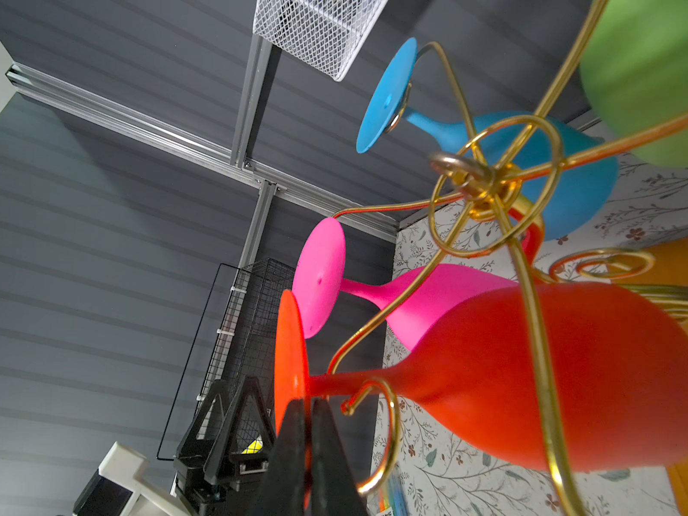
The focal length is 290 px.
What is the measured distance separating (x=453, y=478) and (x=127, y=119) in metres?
0.90

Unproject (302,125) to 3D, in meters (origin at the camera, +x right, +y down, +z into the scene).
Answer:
(-0.088, -0.250, 0.570)

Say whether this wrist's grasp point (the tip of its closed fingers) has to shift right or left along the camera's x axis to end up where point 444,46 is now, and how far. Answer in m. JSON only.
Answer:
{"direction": "right", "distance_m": 0.146}

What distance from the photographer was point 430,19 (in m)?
0.38

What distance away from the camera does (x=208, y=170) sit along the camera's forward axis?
0.68 metres

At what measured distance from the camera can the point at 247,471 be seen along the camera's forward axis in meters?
0.23

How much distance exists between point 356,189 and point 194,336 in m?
0.50

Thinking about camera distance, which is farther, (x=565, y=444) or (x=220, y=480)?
(x=220, y=480)

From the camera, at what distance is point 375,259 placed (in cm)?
84.2

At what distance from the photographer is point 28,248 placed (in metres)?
0.48

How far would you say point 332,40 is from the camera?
0.29 metres

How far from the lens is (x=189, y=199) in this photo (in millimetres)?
642

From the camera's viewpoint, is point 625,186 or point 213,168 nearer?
point 625,186

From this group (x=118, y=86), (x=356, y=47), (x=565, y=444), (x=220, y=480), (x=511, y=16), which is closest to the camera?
(x=565, y=444)

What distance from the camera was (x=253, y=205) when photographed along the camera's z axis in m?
0.71

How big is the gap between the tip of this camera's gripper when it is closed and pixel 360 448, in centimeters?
70.9

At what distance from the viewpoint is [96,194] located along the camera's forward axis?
55.6 centimetres

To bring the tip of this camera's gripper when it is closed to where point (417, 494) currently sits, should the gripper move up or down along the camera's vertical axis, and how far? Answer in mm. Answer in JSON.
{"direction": "down", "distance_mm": 327}

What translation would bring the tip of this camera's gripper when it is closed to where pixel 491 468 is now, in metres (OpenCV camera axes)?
(0.208, 0.218, 0.330)

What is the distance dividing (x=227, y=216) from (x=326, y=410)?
66.7 cm

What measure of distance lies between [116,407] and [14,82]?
0.66 metres

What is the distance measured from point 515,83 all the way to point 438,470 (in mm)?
567

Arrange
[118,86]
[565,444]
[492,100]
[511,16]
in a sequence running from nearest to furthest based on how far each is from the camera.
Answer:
1. [565,444]
2. [511,16]
3. [492,100]
4. [118,86]

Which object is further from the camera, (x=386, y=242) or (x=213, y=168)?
(x=386, y=242)

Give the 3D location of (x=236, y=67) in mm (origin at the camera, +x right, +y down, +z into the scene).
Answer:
(-186, -306, 470)

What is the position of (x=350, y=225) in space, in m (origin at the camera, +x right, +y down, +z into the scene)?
(0.010, -0.087, 0.830)

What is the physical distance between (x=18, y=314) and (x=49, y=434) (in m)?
0.21
